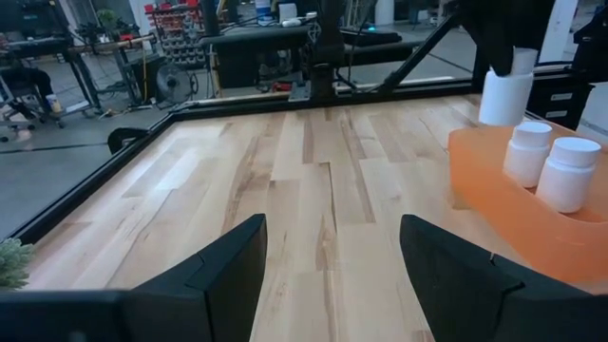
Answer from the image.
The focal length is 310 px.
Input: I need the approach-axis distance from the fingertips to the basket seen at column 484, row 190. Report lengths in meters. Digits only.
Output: 0.190
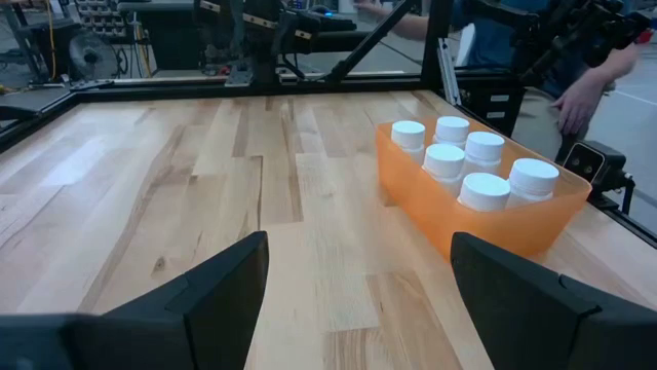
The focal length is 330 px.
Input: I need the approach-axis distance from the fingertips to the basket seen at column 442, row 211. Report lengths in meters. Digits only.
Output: 0.165
